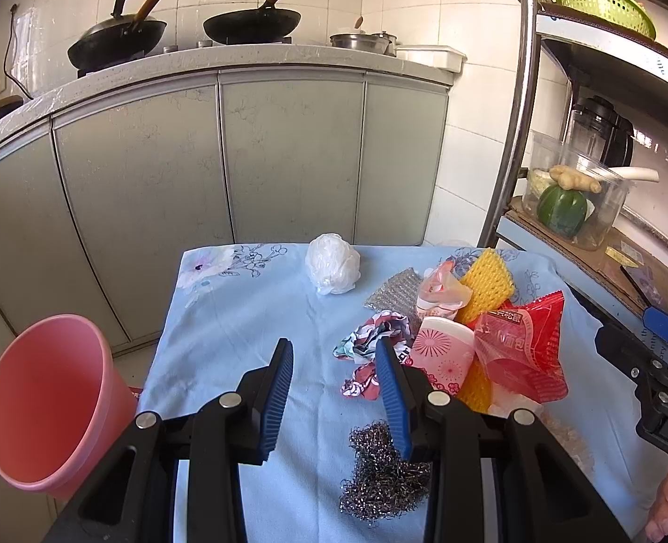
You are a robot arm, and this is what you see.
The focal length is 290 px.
(1) What depth would a depth sensor at the camera report for the steel wool at (383, 471)?
Solution: The steel wool at (383, 471) sits 14.1cm from the camera.
(2) How far from the camera would you say the table at (245, 312) is?
Solution: The table at (245, 312) lies at roughly 27.8cm from the camera.
(3) Which of point (328, 105) and point (211, 364) is at the greater distance from the camera?
Solution: Of point (328, 105) and point (211, 364), the more remote from the camera is point (328, 105).
(4) distance from camera to point (330, 487)?
Solution: Point (330, 487) appears at a camera distance of 15.5cm.
(5) Estimate the distance from the camera to point (492, 271).
Solution: Measured from the camera, point (492, 271) is 22.8cm away.
(6) From where the camera sits, does point (463, 221) lie nearer than point (122, 97)?
Solution: no
